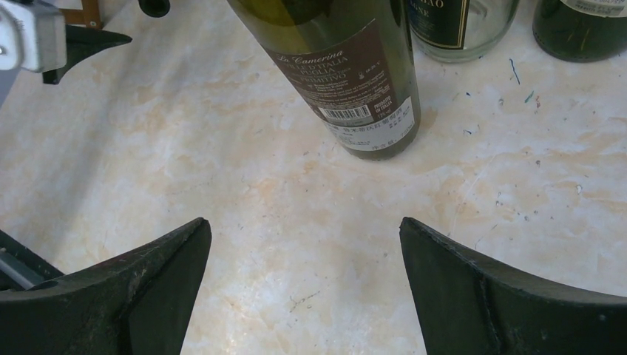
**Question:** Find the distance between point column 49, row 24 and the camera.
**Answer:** 0.207 m.

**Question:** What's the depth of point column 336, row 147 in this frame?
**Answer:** 0.297 m.

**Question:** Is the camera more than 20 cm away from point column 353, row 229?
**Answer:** Yep.

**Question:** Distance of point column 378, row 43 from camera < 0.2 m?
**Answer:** Yep.

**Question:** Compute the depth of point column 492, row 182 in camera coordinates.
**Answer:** 0.244 m.

